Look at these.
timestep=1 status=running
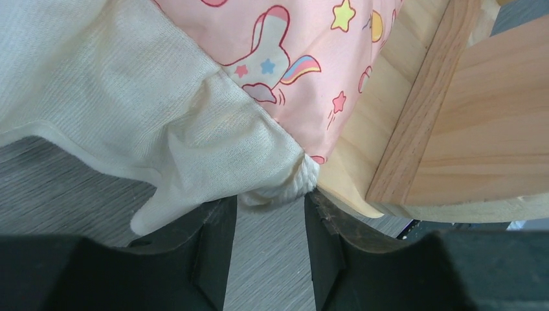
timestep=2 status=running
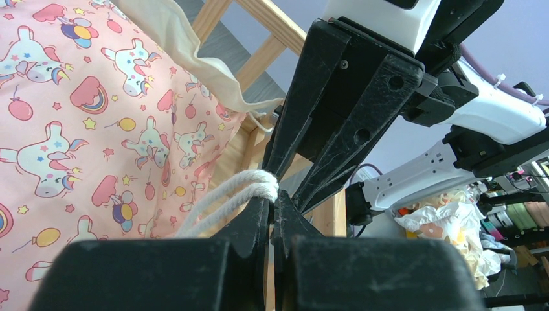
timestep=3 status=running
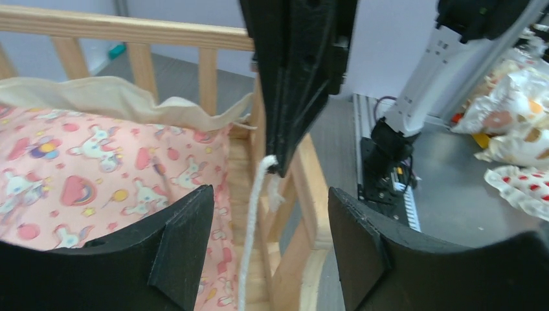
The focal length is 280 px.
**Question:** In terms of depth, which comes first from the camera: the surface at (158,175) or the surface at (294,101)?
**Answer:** The surface at (294,101).

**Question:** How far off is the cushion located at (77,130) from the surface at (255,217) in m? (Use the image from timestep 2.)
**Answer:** Approx. 0.233 meters.

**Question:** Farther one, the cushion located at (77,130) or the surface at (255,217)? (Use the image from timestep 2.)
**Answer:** The cushion located at (77,130).

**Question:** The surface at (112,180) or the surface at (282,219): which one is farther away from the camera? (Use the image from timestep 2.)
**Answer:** The surface at (112,180).

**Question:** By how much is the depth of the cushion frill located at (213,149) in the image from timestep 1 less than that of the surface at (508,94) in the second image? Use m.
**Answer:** 0.215 meters.

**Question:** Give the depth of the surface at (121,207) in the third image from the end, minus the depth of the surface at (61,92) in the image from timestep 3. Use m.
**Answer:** -0.199 meters.

